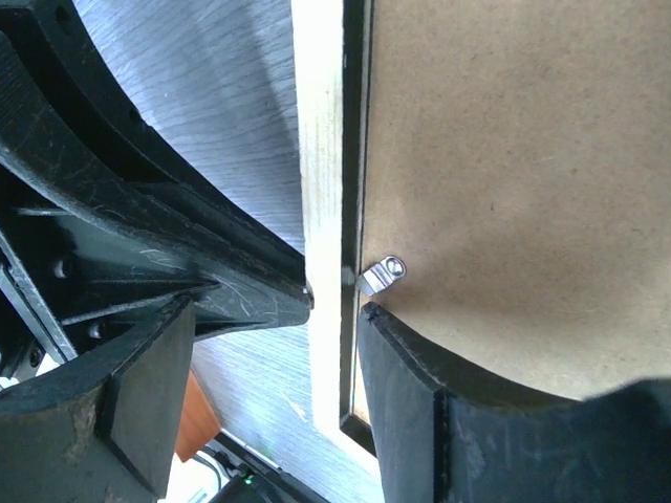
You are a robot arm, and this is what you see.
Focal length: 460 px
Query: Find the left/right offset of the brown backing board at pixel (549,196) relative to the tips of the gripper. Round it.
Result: 6 centimetres to the right
